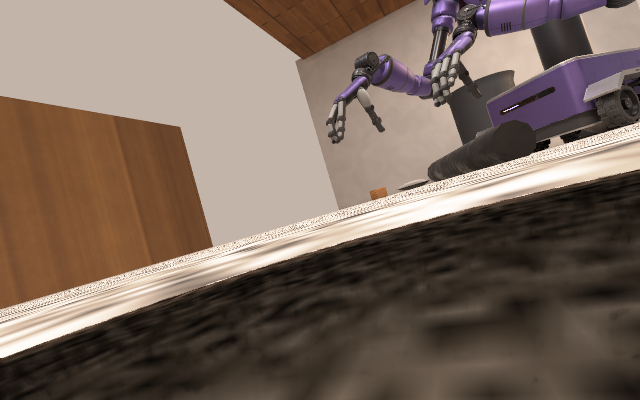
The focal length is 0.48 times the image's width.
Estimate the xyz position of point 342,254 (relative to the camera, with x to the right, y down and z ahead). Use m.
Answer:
(0.027, 0.065, 0.379)

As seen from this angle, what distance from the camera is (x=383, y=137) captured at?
493.1 centimetres

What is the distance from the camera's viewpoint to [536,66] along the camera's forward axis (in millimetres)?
4089

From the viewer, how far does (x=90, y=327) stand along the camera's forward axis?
38.6 cm

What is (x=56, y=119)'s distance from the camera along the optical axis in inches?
182.60

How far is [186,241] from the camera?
19.969ft

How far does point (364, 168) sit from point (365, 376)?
506.7 centimetres

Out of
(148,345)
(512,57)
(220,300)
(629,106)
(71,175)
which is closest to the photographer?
(148,345)

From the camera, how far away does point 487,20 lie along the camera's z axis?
1201mm

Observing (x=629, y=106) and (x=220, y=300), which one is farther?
(x=629, y=106)

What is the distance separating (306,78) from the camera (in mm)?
5374

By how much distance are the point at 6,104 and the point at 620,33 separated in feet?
25.152

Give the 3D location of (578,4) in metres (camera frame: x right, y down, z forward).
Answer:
(0.857, -0.648, 1.055)

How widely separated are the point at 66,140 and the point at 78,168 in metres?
0.435

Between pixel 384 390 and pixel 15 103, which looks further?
pixel 15 103

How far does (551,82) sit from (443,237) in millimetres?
1183

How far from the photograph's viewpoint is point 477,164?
2.052ft

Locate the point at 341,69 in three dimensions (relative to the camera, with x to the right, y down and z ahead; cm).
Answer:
(34.6, -210.0, 512.0)

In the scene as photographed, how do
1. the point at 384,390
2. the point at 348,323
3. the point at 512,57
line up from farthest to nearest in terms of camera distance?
the point at 512,57 > the point at 348,323 > the point at 384,390

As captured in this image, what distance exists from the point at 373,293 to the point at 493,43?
514.6cm

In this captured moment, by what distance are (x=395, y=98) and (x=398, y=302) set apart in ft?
16.553

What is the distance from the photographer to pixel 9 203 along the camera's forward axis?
3894 mm
